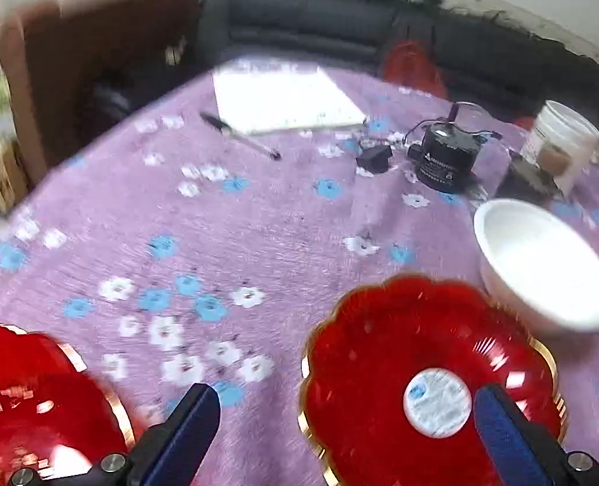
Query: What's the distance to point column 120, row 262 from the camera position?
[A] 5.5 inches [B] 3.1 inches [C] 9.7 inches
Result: C
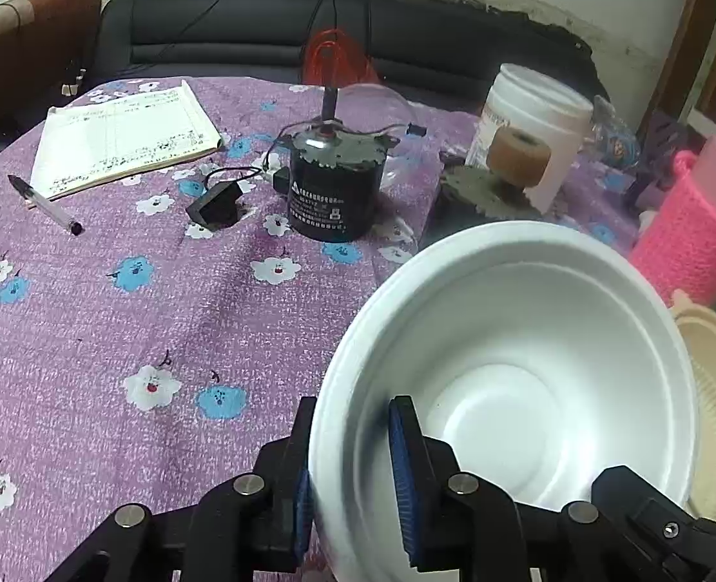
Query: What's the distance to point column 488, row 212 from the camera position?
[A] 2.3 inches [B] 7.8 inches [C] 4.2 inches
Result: B
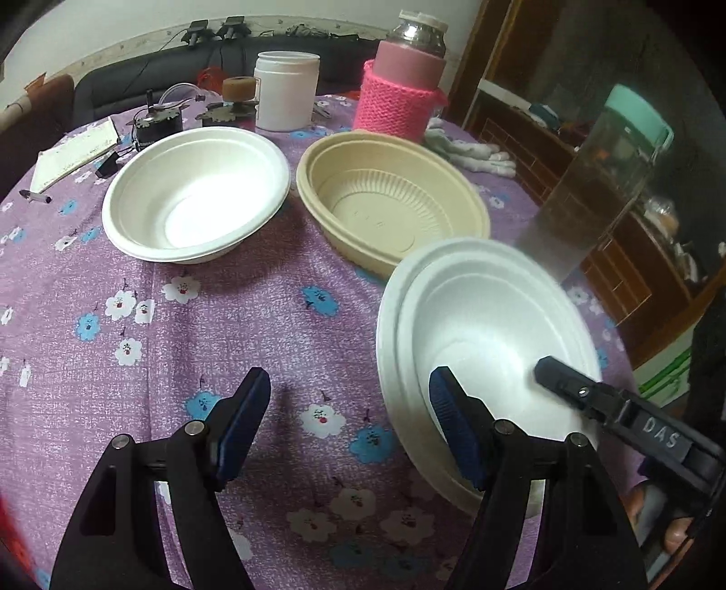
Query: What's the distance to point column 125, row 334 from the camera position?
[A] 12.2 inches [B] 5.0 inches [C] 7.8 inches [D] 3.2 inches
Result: B
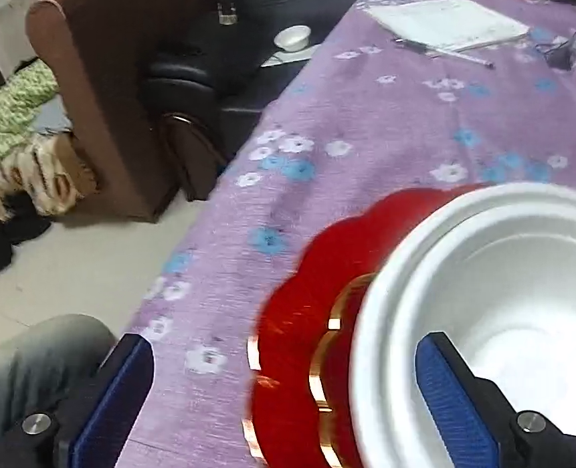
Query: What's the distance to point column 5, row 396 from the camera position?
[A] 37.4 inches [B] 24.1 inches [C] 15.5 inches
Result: C
